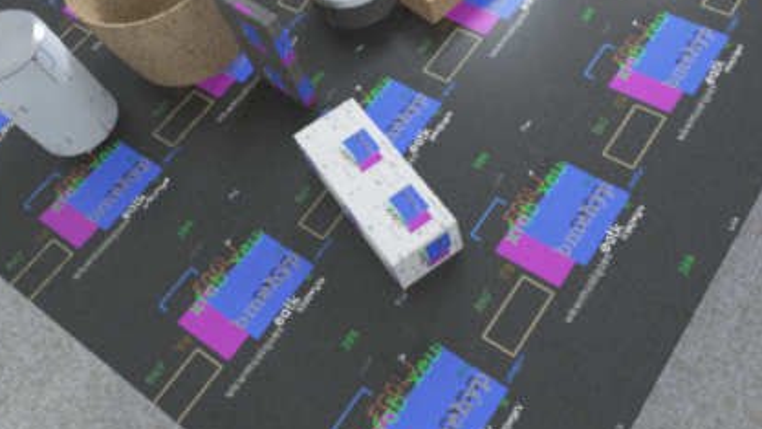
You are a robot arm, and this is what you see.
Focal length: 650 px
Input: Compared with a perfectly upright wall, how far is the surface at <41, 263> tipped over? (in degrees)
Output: 90°.
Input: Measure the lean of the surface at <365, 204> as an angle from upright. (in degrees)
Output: 90°.
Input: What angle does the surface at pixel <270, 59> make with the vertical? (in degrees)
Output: 0°.
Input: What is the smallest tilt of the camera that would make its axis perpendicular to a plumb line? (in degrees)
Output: 60°.
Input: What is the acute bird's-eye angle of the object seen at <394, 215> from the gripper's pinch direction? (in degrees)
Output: 54°.
